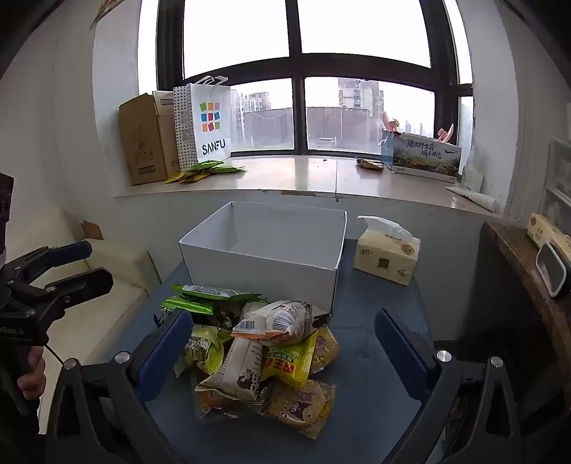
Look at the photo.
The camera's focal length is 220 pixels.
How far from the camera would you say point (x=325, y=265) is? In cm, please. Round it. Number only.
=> 49
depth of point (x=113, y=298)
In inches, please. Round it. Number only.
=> 30
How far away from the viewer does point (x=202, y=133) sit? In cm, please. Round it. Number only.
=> 82
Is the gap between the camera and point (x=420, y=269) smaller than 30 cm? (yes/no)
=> No.
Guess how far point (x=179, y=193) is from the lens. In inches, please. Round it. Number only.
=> 25
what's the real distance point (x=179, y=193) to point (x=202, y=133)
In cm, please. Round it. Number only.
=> 37
